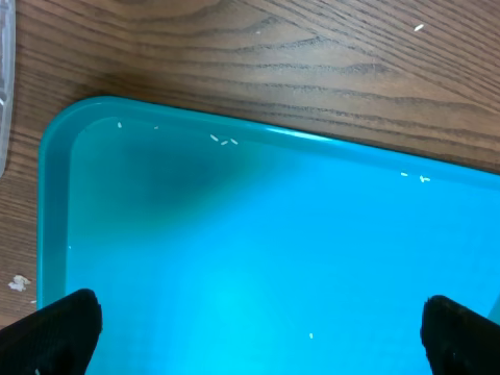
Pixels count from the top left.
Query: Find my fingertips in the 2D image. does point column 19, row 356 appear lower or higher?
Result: Lower.
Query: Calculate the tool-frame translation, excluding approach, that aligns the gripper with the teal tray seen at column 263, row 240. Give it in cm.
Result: 0.1 centimetres right; 8.4 centimetres down.
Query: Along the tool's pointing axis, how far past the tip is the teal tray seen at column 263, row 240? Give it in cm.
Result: 15.4 centimetres.
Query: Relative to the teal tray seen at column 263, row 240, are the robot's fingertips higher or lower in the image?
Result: Lower.
